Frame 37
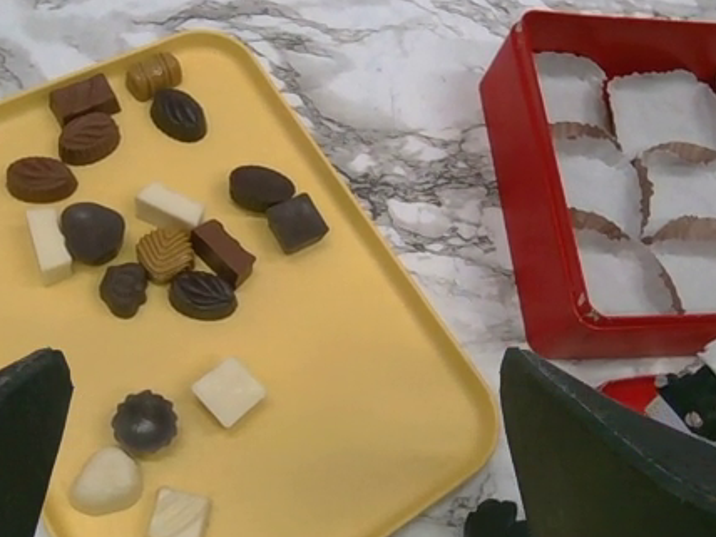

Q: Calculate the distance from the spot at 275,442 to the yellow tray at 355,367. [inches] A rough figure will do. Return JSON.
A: {"value_in": 2}
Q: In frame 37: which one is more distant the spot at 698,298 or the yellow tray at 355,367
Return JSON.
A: {"value": "spot at 698,298"}
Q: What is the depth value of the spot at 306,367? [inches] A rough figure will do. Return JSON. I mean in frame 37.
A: {"value_in": 15}
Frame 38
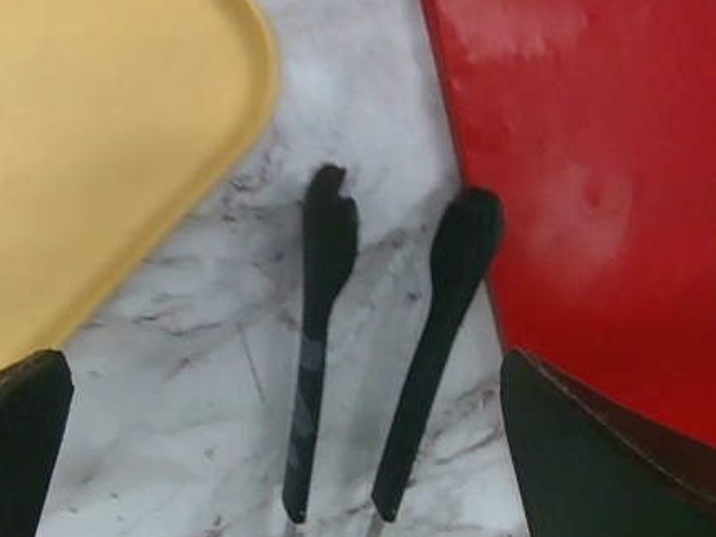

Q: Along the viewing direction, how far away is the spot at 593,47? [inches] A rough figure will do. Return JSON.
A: {"value_in": 11}
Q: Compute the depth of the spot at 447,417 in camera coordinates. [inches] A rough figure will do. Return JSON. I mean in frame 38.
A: {"value_in": 12}
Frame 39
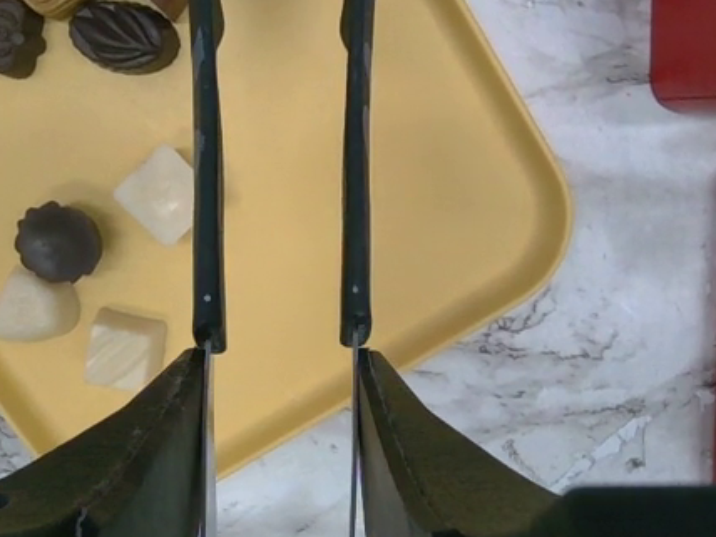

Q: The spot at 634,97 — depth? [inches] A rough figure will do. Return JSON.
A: {"value_in": 10}
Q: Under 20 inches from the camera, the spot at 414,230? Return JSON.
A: {"value": true}
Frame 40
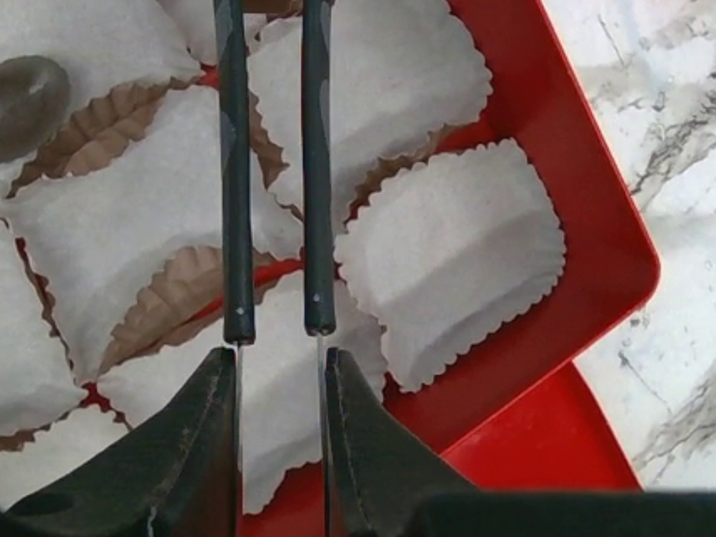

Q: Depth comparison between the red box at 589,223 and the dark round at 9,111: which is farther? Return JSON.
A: {"value": "red box"}
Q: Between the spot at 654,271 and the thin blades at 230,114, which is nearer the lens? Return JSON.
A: {"value": "thin blades at 230,114"}
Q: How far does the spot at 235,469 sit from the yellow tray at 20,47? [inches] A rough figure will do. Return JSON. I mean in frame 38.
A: {"value_in": 6}
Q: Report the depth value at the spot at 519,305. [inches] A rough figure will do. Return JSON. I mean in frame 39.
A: {"value_in": 10}
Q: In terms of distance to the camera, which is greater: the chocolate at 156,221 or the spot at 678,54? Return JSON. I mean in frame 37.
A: {"value": "spot at 678,54"}
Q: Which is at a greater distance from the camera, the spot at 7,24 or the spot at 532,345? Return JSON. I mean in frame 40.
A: {"value": "spot at 532,345"}
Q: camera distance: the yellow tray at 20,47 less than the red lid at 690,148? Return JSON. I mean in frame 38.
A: {"value": true}
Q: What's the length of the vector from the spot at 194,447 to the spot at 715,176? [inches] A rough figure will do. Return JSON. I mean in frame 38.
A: {"value_in": 10}
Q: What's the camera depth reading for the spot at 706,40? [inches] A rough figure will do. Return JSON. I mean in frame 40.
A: {"value_in": 12}
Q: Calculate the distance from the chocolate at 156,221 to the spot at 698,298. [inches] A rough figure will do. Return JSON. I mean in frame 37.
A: {"value_in": 13}
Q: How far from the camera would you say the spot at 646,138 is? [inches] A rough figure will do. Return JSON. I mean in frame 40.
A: {"value_in": 12}
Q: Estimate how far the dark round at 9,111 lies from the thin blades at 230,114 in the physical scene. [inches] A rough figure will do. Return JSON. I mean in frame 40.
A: {"value_in": 4}
